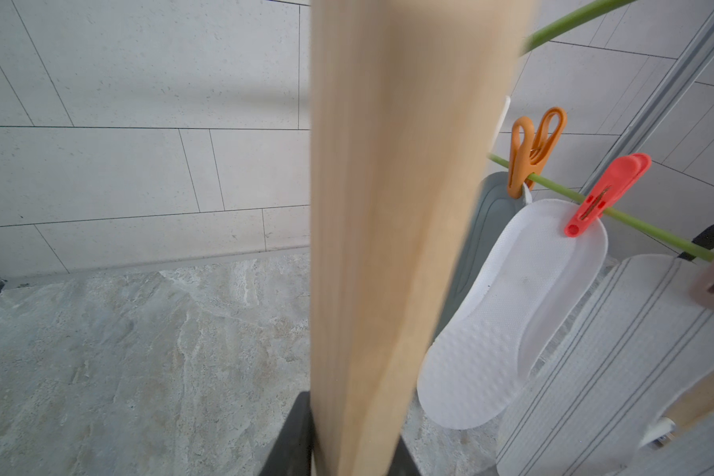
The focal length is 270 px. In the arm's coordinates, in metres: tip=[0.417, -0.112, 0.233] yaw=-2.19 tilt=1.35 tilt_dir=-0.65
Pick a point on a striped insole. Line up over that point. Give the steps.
Striped insole: pixel (610, 371)
Where the gripper would land: below the image
Offset right in the image ~ 0.180 m
Offset up in the image ~ 0.042 m
Image right, in the arm's axes = (cos(yaw), sin(yaw)) = (cos(-2.19), sin(-2.19)) = (-0.580, -0.814)
Image up, in the arm's axes = (-sin(yaw), cos(yaw)) = (0.814, -0.580)
Move = offset right * image right + offset up * image up = 0.180 * (-0.580, -0.814) + 0.042 * (0.814, -0.580) = (-0.070, -0.171) m
Target = tip + move = (0.417, -0.112) + (-0.070, -0.171) = (0.347, -0.283) m
Length of the move = sqrt((-0.070)**2 + (-0.171)**2) = 0.185 m
Already lined up (within 0.02 m)? 0.185 >= 0.02, so no
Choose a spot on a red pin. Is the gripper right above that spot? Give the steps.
Red pin: pixel (602, 197)
Where the gripper would land: below the image
Offset right in the image ~ 0.165 m
Offset up in the image ~ 0.108 m
Image right, in the arm's axes = (cos(yaw), sin(yaw)) = (cos(-2.19), sin(-2.19)) = (-0.580, -0.814)
Image up, in the arm's axes = (-sin(yaw), cos(yaw)) = (0.814, -0.580)
Move = offset right * image right + offset up * image up = 0.165 * (-0.580, -0.814) + 0.108 * (0.814, -0.580) = (-0.008, -0.197) m
Target = tip + move = (0.417, -0.112) + (-0.008, -0.197) = (0.409, -0.309) m
Length of the move = sqrt((-0.008)**2 + (-0.197)**2) = 0.197 m
Lined up (within 0.02 m)? 0.197 >= 0.02, so no
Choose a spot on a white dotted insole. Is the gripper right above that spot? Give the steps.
White dotted insole: pixel (507, 329)
Where the gripper would land: below the image
Offset right in the image ~ 0.153 m
Offset up in the image ~ 0.093 m
Image right, in the arm's axes = (cos(yaw), sin(yaw)) = (cos(-2.19), sin(-2.19)) = (-0.580, -0.814)
Image up, in the arm's axes = (-sin(yaw), cos(yaw)) = (0.814, -0.580)
Move = offset right * image right + offset up * image up = 0.153 * (-0.580, -0.814) + 0.093 * (0.814, -0.580) = (-0.013, -0.178) m
Target = tip + move = (0.417, -0.112) + (-0.013, -0.178) = (0.404, -0.290) m
Length of the move = sqrt((-0.013)**2 + (-0.178)**2) = 0.178 m
Lined up (within 0.02 m)? 0.178 >= 0.02, so no
